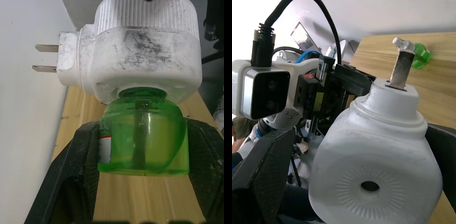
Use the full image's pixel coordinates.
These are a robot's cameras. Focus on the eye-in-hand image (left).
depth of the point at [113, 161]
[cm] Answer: Roughly 7.5 centimetres.
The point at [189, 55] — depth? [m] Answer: I'd say 0.067 metres.
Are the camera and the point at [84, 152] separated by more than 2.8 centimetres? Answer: yes
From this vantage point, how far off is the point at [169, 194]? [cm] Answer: 23.1 centimetres from the camera.
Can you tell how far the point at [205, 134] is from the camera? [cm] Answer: It's roughly 6.9 centimetres from the lens.
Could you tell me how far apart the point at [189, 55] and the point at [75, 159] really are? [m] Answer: Around 0.057 metres.
